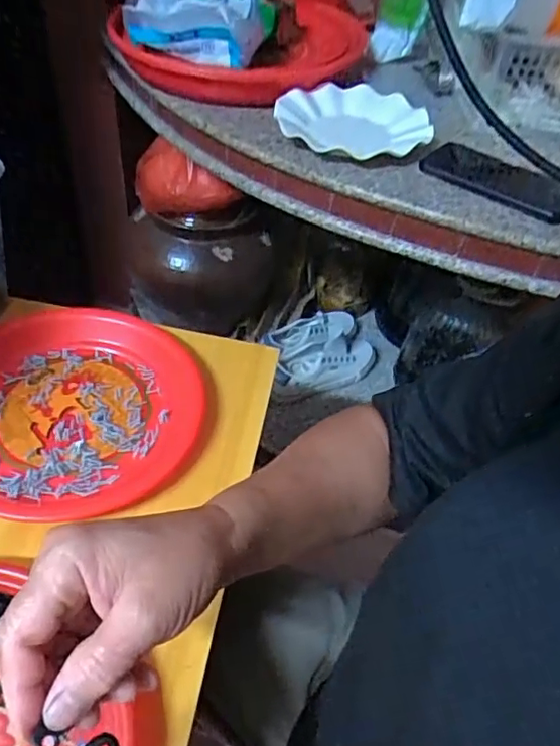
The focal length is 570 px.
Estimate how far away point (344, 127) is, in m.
0.686
